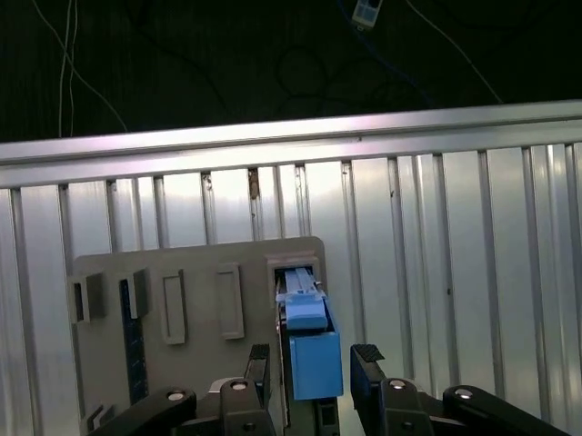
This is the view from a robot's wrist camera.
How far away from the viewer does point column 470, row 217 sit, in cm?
31 centimeters

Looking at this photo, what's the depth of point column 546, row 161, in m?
0.31 meters

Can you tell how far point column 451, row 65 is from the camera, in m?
1.14 meters

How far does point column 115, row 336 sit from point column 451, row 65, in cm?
122 centimeters

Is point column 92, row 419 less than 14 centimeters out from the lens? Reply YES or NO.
NO

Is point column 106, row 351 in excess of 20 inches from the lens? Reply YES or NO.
NO

